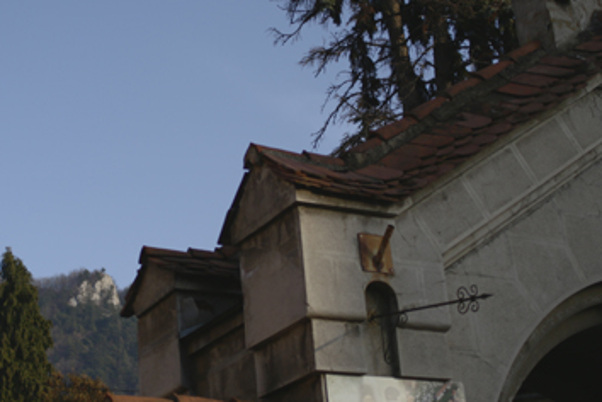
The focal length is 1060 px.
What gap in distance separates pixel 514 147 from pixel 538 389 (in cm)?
298

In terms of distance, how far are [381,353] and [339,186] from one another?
111 centimetres

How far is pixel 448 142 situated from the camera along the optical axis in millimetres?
7957

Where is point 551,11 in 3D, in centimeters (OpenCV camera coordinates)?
(213, -163, 943)

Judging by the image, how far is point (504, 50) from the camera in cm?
2047

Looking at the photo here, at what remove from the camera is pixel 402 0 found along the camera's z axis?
20.5m

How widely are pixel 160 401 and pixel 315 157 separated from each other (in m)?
2.26

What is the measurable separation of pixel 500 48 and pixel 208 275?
1319 centimetres

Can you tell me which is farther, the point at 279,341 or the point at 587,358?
the point at 587,358

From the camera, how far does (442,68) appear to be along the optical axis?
20.0 m

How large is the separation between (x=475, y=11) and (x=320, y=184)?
13.4m

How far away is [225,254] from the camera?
28.9 feet

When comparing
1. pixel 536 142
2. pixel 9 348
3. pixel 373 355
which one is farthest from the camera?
pixel 9 348

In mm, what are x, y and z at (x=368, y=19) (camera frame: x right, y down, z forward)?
(1245, -3409, 20321)

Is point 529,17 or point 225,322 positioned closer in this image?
point 225,322

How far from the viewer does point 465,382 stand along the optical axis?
722 centimetres

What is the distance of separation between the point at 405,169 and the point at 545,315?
1.46 m

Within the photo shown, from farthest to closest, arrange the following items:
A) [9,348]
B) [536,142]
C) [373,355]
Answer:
[9,348], [536,142], [373,355]

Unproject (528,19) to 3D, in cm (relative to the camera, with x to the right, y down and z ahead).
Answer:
(196, -158, 957)

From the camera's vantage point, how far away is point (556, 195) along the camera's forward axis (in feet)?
27.0

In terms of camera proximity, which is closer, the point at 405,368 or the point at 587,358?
the point at 405,368

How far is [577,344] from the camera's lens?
29.6ft

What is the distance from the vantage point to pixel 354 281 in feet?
22.8
